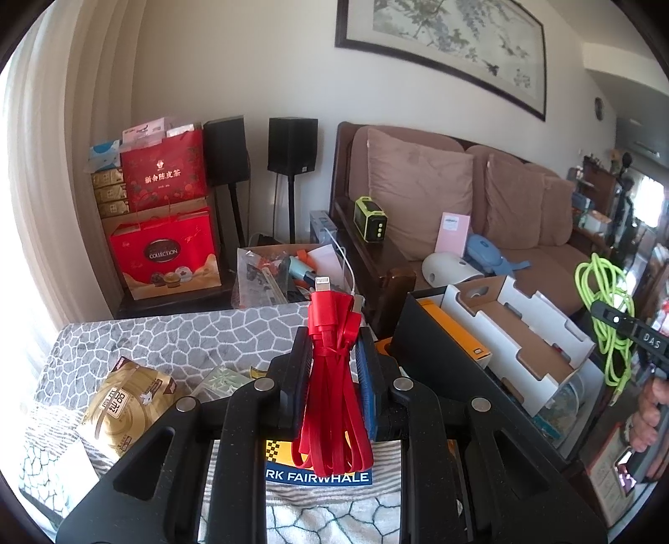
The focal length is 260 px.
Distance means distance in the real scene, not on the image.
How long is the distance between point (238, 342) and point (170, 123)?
0.72 m

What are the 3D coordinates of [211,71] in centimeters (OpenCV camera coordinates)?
(-50.9, -83.5, 76.4)

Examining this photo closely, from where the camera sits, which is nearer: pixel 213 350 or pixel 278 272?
pixel 213 350

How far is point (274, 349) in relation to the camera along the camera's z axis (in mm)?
349

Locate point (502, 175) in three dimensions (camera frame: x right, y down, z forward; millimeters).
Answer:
(903, -497, 1087)

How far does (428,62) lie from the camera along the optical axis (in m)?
0.95

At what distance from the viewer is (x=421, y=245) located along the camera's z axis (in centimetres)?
94.1

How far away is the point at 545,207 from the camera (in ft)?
3.92

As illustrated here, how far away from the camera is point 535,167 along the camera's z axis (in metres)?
1.24

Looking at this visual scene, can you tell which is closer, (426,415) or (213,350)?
(426,415)

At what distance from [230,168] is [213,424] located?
85.6cm

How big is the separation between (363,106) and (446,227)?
0.67 metres

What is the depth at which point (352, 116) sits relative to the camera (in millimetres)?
1037

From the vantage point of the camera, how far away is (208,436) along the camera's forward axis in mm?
63

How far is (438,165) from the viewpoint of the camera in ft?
3.18

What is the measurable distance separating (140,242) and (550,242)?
7.011ft

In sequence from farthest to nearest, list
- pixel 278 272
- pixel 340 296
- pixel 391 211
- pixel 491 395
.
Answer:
pixel 391 211 → pixel 278 272 → pixel 491 395 → pixel 340 296

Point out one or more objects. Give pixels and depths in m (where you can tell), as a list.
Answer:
- white-edged cardboard box (522, 330): 0.381 m
- gold snack packet (121, 406)
- grey patterned table (175, 334): 0.347 m
- bundled flat red cable (332, 376)
